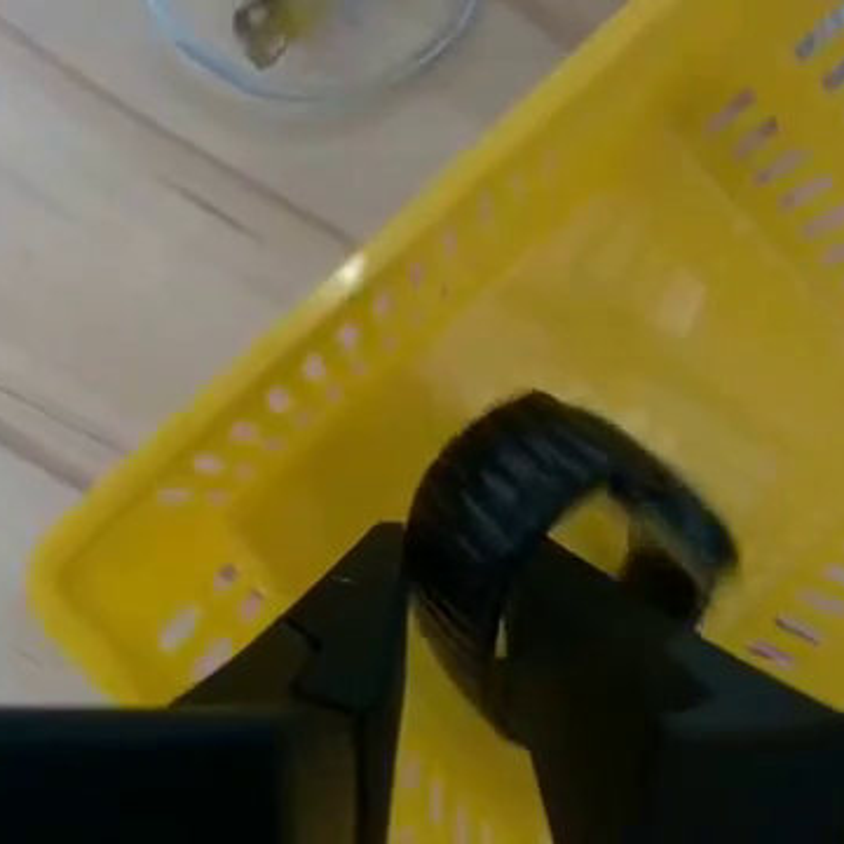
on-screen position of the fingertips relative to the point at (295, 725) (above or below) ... above
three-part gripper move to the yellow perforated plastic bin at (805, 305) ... 7.9 centimeters right, 2.3 centimeters up, 6.5 centimeters forward
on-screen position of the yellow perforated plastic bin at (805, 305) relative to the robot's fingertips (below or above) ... above
